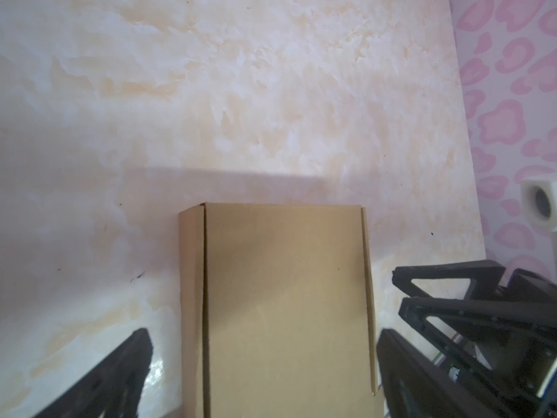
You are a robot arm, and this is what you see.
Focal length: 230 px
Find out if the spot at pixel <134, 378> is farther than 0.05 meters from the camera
Yes.
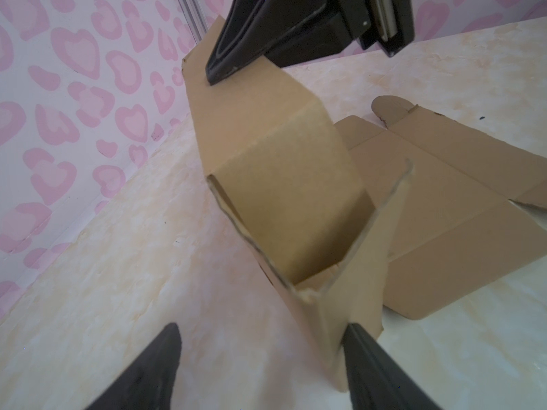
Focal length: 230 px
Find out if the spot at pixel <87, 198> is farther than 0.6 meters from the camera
No.
